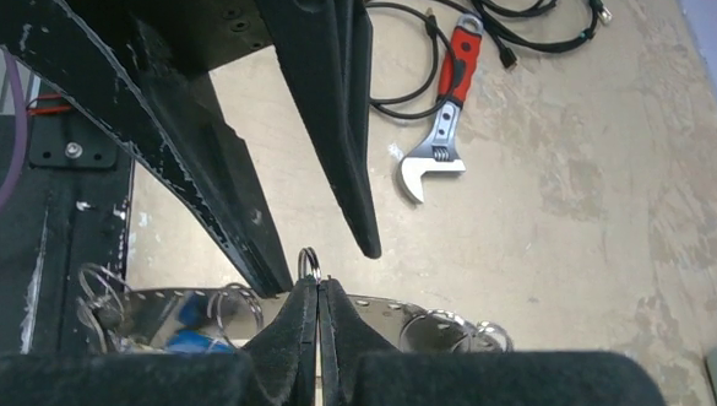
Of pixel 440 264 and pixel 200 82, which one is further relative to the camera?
pixel 440 264

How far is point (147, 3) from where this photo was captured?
5.08 inches

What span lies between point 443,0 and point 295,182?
30.2 centimetres

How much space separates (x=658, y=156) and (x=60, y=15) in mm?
679

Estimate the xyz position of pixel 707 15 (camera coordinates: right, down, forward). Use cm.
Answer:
(48.5, -26.2, 75.1)

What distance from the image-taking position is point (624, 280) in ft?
1.851

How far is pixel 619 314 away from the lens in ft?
1.796

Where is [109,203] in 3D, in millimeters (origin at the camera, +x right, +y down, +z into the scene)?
(-211, 0, 438)

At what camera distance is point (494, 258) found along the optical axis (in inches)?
20.83

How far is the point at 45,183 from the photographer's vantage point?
0.425 meters

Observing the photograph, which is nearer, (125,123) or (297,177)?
(125,123)

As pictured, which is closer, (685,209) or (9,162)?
(9,162)

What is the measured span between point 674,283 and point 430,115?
311mm

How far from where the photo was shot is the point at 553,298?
53.2 centimetres

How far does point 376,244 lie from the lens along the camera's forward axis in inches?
6.09

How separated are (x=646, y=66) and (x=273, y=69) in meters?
0.485

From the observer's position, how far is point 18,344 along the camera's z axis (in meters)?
0.381

